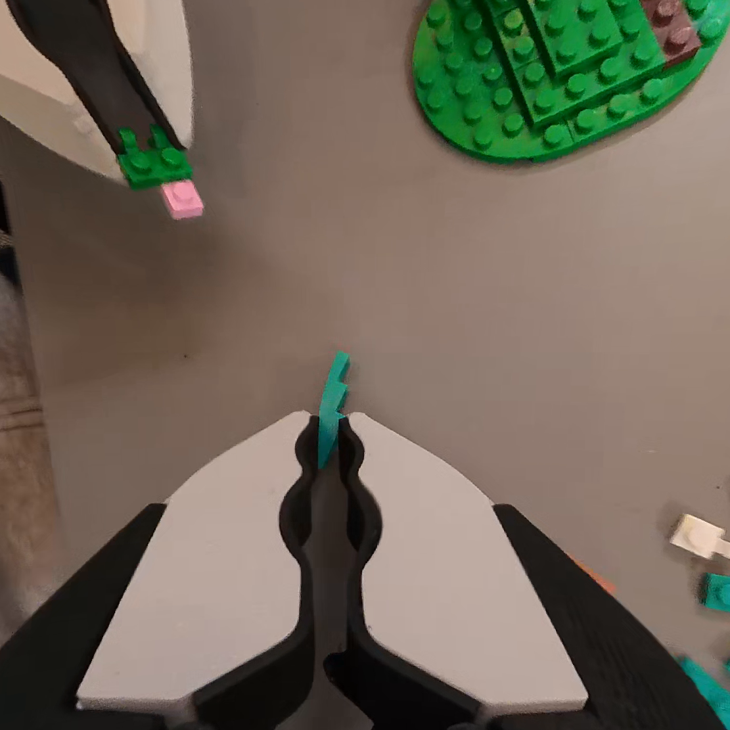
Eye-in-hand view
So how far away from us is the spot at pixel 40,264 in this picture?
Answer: 7.5 in
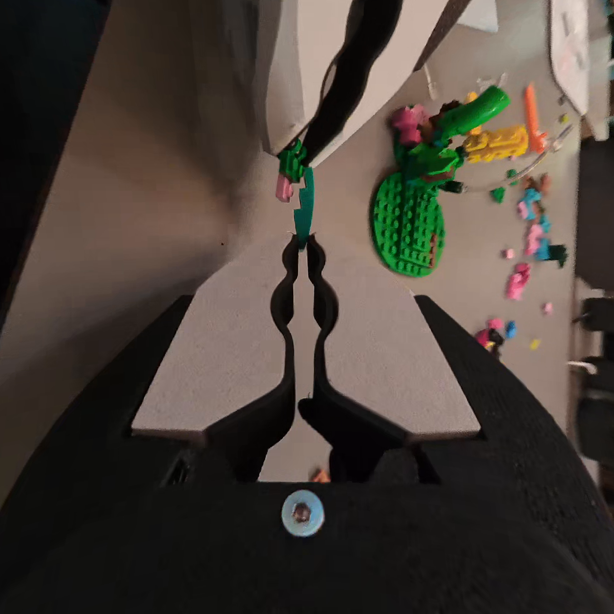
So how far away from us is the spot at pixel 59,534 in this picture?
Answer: 2.2 in
